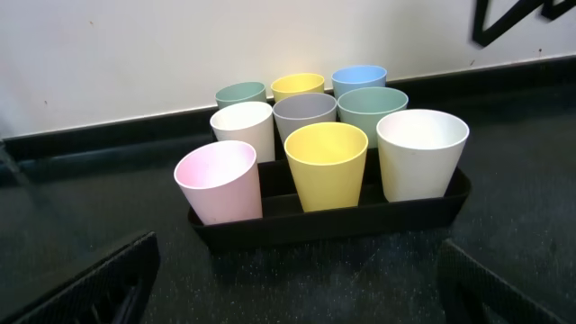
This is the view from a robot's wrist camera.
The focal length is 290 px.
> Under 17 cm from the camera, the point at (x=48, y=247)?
no
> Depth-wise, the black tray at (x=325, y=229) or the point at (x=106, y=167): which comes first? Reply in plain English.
The closer one is the black tray at (x=325, y=229).
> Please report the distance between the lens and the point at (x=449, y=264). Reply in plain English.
It's 8.7 cm away.
